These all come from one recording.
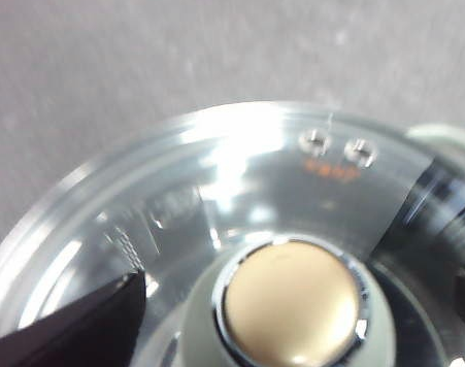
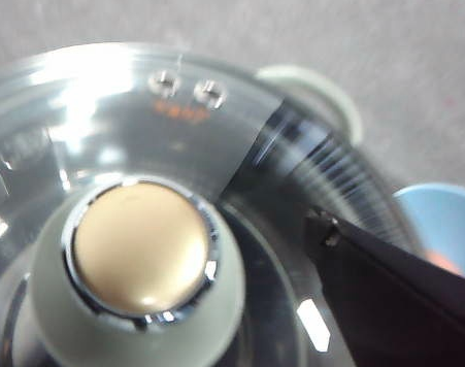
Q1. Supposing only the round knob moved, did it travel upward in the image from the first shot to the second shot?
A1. yes

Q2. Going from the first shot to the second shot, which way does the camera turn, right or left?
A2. right

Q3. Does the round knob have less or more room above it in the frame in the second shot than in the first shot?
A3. less

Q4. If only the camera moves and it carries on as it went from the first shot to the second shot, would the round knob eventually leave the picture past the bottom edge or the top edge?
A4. the top edge

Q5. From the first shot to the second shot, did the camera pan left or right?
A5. right

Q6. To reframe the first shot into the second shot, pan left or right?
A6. right

